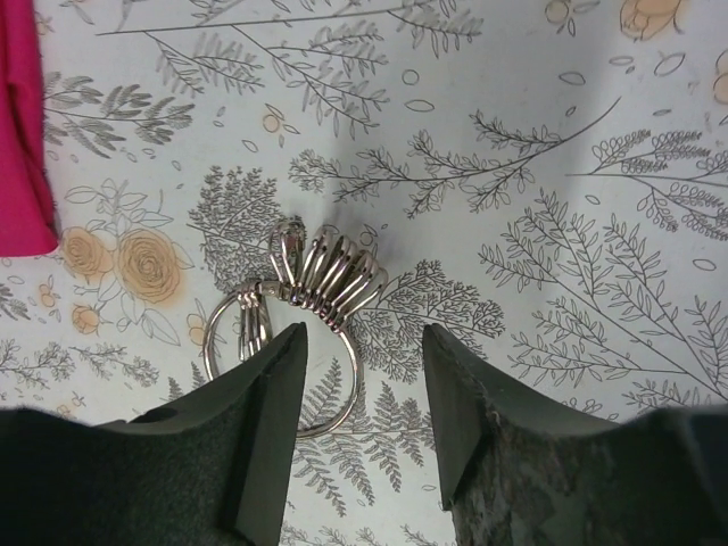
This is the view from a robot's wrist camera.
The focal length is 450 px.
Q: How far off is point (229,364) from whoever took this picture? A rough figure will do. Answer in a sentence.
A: The camera sees point (229,364) at a depth of 0.23 meters.
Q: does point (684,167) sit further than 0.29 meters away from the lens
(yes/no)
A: No.
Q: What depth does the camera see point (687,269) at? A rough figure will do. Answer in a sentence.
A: The depth of point (687,269) is 0.17 meters.
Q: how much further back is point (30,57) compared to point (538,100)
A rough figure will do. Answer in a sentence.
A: Compared with point (538,100), point (30,57) is farther from the lens by 0.04 meters.
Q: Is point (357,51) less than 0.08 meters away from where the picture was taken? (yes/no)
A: No.
